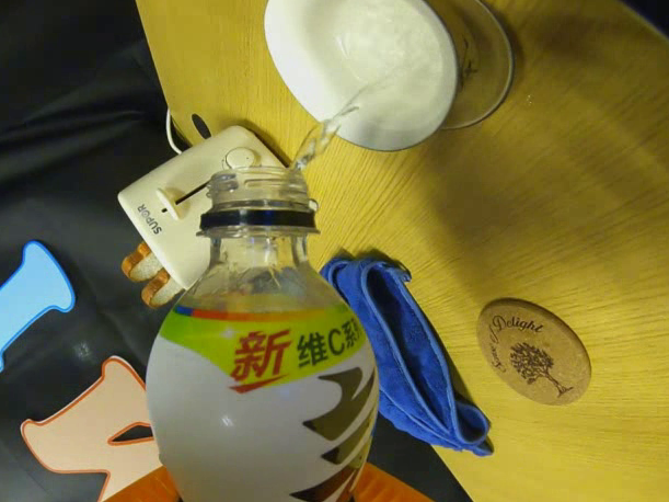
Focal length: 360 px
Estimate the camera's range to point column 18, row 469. approximately 31.5 cm
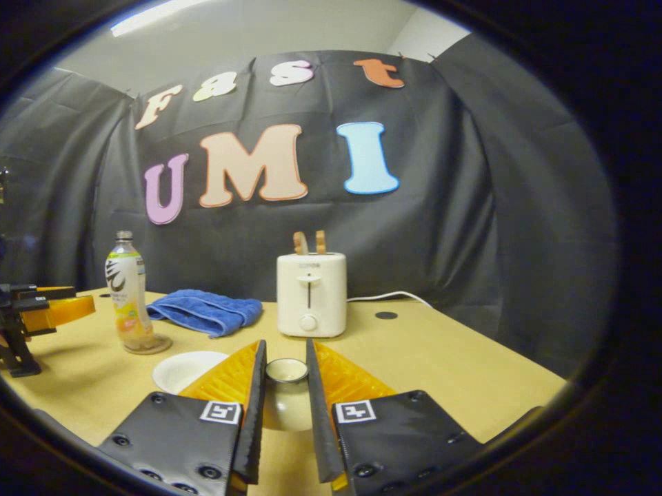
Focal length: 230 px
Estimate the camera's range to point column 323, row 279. approximately 36.9 cm
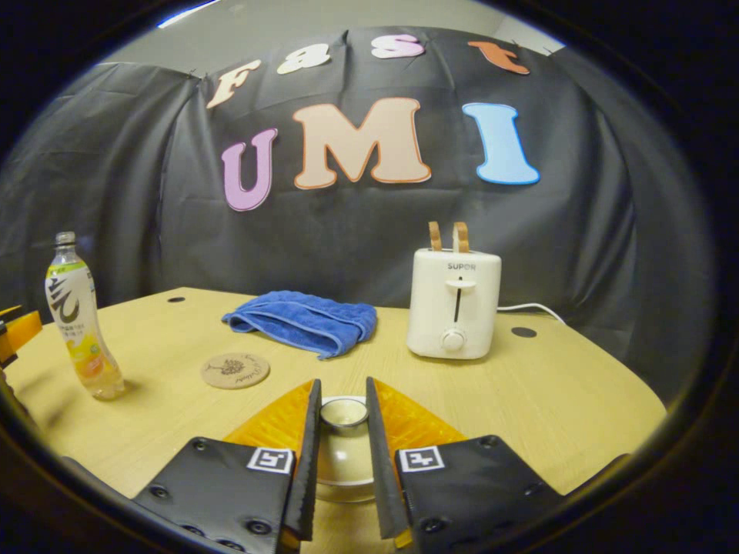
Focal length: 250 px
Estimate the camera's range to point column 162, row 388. approximately 18.6 cm
